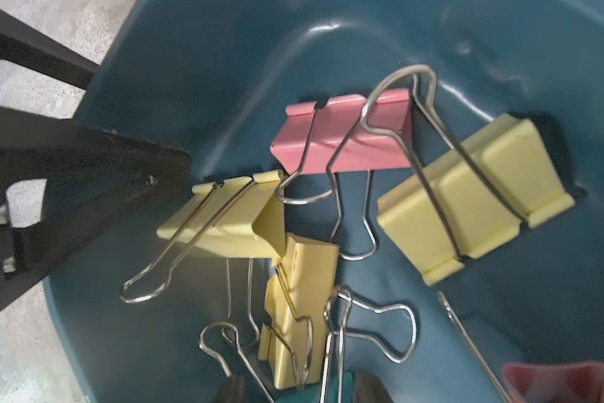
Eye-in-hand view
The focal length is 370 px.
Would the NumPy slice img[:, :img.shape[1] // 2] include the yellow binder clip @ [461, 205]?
no
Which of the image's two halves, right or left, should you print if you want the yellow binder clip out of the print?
left
